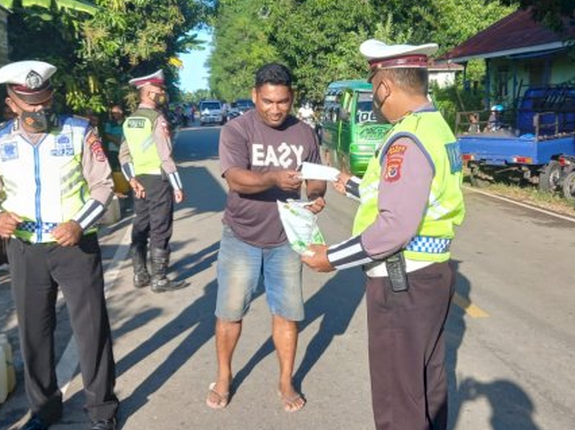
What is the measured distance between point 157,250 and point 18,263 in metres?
3.28

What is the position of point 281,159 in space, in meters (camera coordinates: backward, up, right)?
(-4.17, 0.32, -0.03)

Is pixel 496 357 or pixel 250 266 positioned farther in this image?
pixel 496 357

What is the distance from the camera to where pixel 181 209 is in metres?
12.8

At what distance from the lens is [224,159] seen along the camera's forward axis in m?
4.15

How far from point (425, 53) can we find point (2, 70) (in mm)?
2291

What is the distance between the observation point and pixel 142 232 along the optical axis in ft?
23.7

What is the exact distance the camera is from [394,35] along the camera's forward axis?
32.0m

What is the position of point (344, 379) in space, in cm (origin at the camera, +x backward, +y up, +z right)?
(-478, -112, 39)

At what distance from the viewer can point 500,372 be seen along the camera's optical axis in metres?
4.82

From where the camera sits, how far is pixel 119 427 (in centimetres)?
411

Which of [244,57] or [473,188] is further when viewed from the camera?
[244,57]

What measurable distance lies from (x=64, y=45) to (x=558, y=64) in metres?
14.8

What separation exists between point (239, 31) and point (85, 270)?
201ft

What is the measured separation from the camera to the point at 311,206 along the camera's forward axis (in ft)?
11.9

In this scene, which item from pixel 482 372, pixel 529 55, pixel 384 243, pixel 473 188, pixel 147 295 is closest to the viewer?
pixel 384 243

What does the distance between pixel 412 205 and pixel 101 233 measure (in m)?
8.61

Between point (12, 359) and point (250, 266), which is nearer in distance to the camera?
point (250, 266)

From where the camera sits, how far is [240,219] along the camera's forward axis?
4247 mm

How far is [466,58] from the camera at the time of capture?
24.0 metres

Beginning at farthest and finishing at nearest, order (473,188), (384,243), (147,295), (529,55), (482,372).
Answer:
(529,55) → (473,188) → (147,295) → (482,372) → (384,243)

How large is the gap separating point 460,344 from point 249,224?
85.5 inches

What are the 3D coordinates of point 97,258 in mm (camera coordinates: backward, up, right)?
(-4076, -247, -1073)
